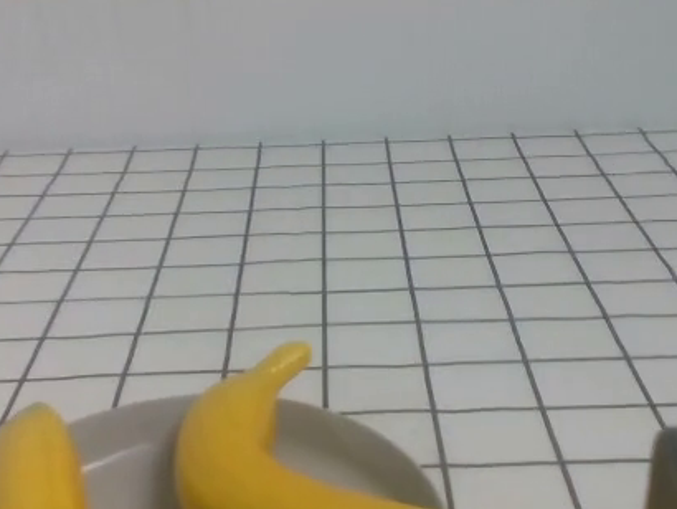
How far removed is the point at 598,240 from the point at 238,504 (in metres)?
0.346

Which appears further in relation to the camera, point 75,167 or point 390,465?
point 75,167

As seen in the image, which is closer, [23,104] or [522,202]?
[522,202]

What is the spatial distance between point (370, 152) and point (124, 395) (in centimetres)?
34.5

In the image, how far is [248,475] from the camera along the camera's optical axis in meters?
0.351

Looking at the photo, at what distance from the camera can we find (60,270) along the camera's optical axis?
596 millimetres

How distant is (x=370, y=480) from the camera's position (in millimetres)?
401

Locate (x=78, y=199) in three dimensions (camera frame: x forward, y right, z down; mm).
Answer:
(695, -179, -38)

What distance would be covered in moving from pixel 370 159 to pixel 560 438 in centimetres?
35.8

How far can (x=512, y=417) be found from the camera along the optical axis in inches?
17.68

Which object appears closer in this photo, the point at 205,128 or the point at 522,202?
the point at 522,202

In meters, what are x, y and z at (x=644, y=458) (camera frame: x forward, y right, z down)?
(0.420, 0.129, 0.086)

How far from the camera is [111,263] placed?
0.603 m

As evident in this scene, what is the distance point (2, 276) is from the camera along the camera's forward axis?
0.592m

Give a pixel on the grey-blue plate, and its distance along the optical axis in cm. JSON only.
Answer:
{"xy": [359, 455], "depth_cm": 41.0}

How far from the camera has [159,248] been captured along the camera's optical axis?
0.620m

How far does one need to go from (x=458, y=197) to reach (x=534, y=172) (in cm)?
7.1

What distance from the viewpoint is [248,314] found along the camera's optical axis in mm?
542
